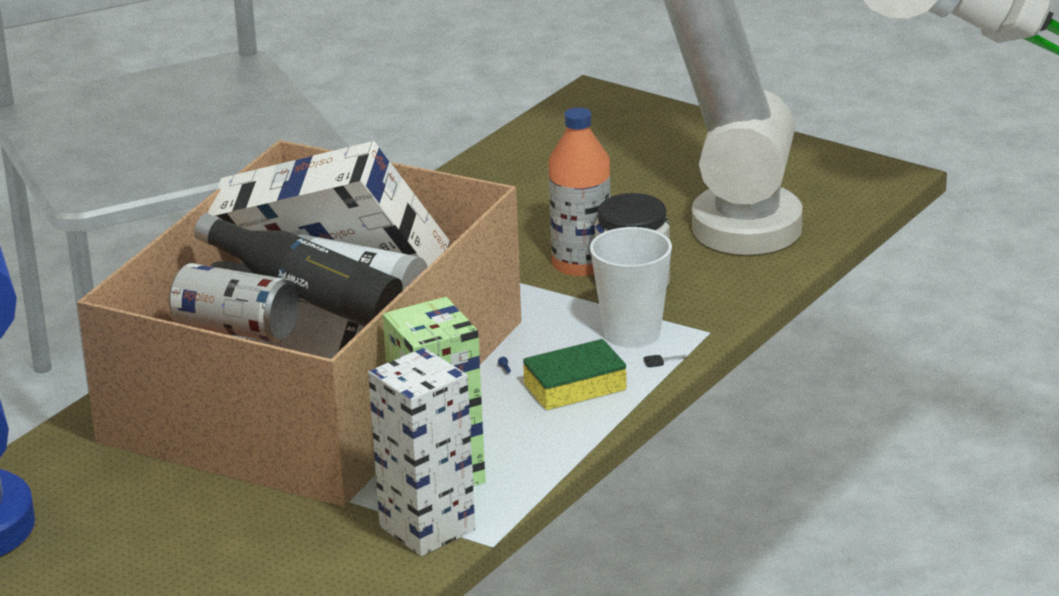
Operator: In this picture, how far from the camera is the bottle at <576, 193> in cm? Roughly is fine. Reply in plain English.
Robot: I'd say 303 cm.
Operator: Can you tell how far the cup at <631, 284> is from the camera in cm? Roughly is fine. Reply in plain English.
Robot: Maybe 289 cm.
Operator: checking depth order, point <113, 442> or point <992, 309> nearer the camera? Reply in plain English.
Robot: Closer: point <113, 442>
